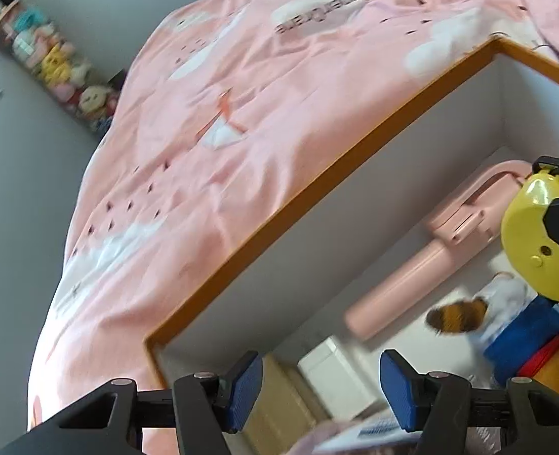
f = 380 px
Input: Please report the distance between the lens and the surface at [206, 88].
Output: Roughly 58.9 cm from the viewpoint.
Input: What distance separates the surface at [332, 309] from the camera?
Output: Estimated at 28.2 cm.
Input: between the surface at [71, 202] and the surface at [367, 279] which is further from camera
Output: Probably the surface at [71, 202].
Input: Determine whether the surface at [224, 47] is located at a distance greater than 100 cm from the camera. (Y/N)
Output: N
